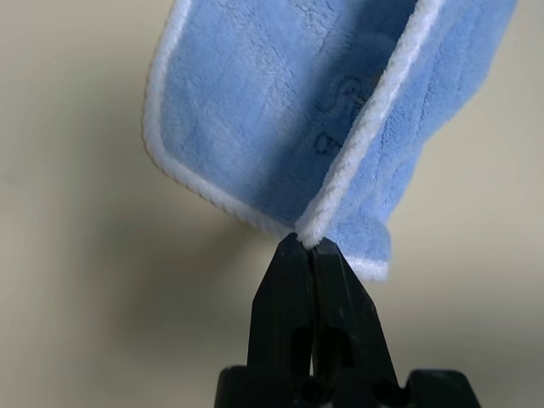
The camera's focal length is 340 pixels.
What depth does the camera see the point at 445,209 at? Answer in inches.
7.8 in or so.
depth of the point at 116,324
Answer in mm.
169 mm.
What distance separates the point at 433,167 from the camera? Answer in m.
0.194 m from the camera.
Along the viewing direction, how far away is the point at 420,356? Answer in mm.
Its depth is about 204 mm.
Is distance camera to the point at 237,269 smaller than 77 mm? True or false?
False.
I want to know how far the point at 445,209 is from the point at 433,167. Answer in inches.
My estimate is 1.1 in.
